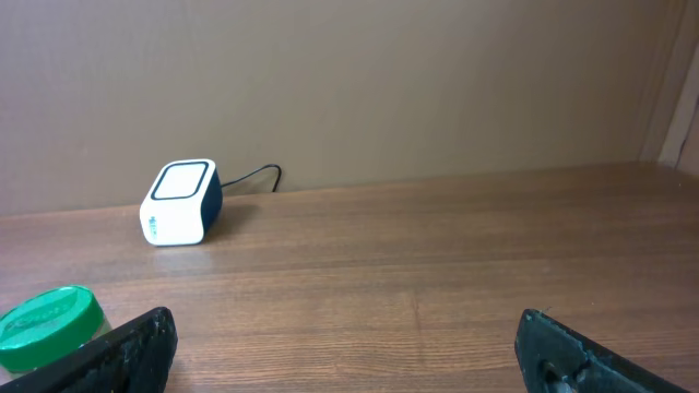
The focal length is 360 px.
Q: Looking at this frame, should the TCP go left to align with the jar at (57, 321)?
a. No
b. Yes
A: b.
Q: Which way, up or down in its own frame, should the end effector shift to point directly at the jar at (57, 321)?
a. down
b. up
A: a.
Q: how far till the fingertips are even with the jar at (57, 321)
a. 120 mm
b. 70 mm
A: a.
